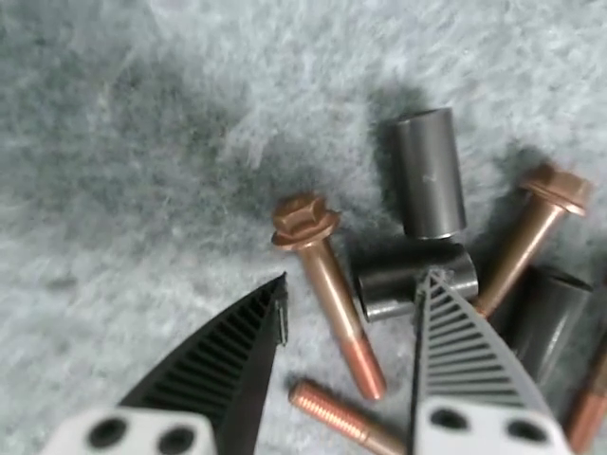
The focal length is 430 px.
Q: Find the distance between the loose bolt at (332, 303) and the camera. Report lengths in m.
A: About 0.113 metres.
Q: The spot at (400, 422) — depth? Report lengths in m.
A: Looks like 0.131 metres.
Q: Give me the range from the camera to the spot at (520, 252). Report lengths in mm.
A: Close to 108 millimetres.
